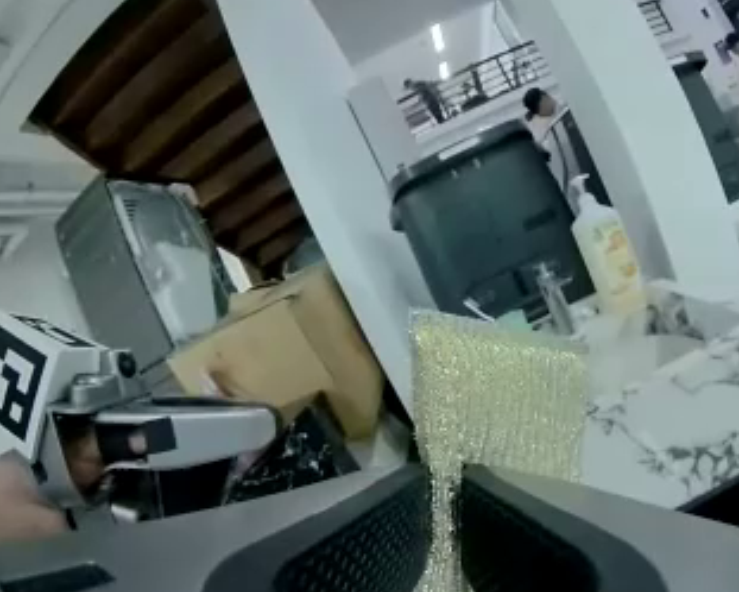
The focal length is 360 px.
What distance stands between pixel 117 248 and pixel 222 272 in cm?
54.1

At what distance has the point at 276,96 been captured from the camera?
1.11 metres

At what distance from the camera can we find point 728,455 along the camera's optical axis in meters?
0.31

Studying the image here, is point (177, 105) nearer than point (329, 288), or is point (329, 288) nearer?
point (329, 288)

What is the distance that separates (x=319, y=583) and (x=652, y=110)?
1.00 metres

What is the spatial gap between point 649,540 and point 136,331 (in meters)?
1.81

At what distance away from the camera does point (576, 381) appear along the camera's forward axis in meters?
0.12

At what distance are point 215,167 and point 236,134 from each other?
1.203 feet

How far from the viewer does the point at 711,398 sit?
12.37 inches

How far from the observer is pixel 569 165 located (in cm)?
127.5

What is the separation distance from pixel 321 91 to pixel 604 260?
159.0 cm

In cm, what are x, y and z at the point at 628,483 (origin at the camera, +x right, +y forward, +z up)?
(32.6, 36.2, -25.4)

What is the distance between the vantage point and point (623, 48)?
613 millimetres

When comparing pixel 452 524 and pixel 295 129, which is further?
pixel 295 129

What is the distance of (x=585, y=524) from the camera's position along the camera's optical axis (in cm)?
6.2

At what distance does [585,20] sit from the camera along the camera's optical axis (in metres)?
0.63

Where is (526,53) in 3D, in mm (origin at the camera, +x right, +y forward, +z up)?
(2483, 4984, 4165)

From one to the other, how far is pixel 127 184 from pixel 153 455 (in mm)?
1770

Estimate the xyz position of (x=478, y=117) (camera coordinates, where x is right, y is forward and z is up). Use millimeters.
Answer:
(1697, 5321, 2948)

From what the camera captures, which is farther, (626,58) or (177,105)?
(177,105)

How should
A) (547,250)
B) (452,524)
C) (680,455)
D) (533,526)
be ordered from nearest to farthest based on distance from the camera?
1. (533,526)
2. (452,524)
3. (680,455)
4. (547,250)

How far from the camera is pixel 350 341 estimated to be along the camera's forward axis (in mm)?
1130

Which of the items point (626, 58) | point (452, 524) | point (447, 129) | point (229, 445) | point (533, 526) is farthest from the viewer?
point (447, 129)
